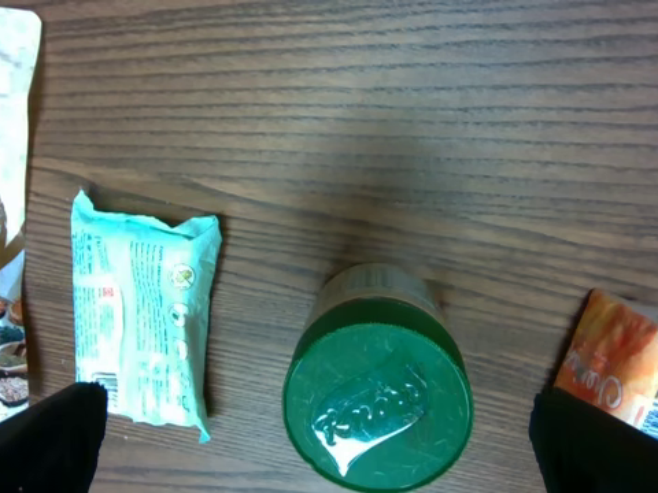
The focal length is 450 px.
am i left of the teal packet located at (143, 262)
no

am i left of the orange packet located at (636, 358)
yes

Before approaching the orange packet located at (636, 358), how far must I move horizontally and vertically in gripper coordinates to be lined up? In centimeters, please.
right 12.2 centimeters, then down 4.0 centimeters

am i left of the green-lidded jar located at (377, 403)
yes

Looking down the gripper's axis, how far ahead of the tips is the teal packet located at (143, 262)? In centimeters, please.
11.9 centimeters

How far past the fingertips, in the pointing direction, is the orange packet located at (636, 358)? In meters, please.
0.066 meters

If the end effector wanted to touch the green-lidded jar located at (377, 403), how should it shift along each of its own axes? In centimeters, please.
right 1.9 centimeters, then down 4.0 centimeters, then forward 4.2 centimeters

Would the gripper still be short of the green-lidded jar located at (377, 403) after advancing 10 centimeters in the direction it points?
no

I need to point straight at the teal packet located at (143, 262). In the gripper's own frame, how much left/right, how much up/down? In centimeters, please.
left 8.7 centimeters, then down 2.5 centimeters

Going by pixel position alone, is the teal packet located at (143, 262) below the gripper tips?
no

